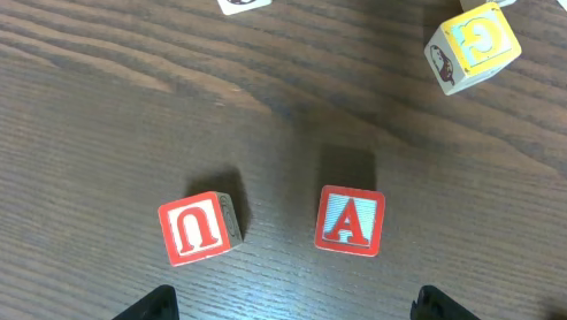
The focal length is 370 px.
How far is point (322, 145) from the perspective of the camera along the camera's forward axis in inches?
8.27

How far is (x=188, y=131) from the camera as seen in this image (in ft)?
0.72

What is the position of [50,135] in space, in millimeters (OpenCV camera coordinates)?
(-139, -15, 226)

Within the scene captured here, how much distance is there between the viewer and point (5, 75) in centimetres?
23.4

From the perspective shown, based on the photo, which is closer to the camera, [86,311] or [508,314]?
[508,314]

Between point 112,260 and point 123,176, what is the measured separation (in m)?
0.05

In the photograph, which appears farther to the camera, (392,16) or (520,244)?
(392,16)

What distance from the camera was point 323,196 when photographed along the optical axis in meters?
0.18

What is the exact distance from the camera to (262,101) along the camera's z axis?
21.7 centimetres

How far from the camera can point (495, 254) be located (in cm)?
19.4

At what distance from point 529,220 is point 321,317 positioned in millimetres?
123

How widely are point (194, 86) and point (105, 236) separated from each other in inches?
3.96

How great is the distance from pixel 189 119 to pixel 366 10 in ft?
0.40

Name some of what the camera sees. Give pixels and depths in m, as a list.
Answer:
- yellow cube (474, 43): 0.179 m

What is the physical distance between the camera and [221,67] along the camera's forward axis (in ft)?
0.73

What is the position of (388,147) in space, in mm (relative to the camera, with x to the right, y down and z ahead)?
(58, -7, 206)

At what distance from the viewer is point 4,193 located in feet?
0.73
